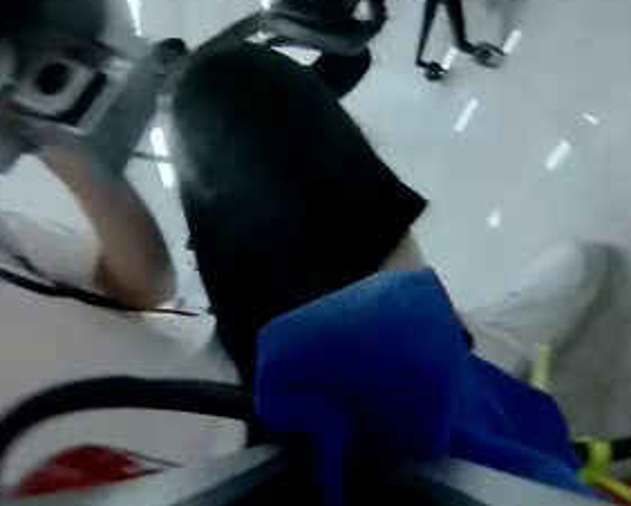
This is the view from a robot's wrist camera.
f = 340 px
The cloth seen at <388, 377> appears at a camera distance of 9 centimetres.
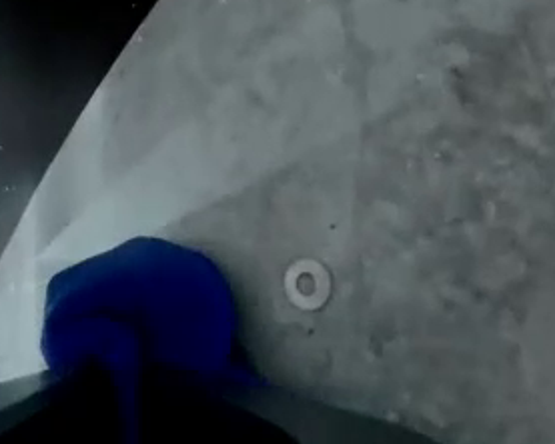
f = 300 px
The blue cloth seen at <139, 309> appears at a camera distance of 9 centimetres.
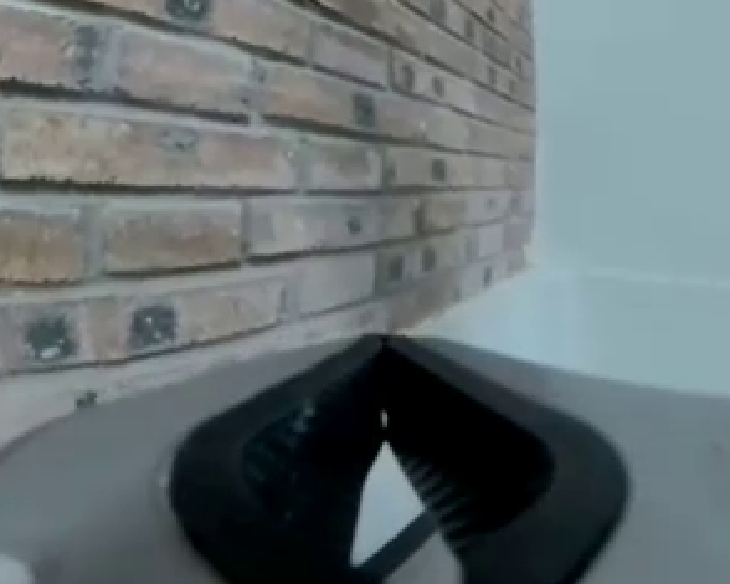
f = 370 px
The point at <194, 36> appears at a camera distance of 21 centimetres.
